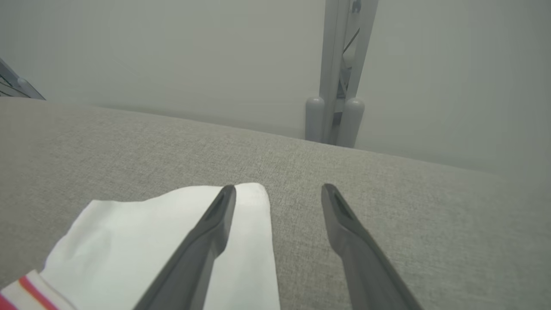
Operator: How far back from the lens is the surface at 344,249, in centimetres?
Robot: 7.9
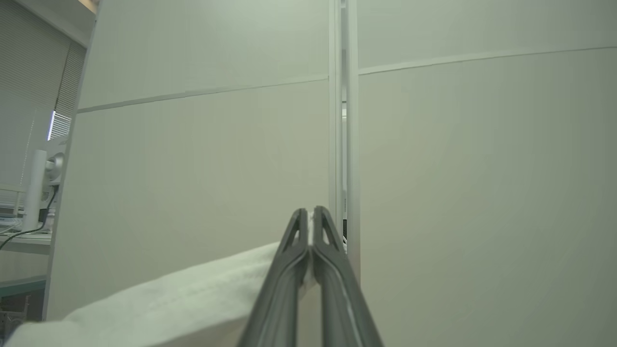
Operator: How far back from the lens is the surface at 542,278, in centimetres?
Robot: 47.0
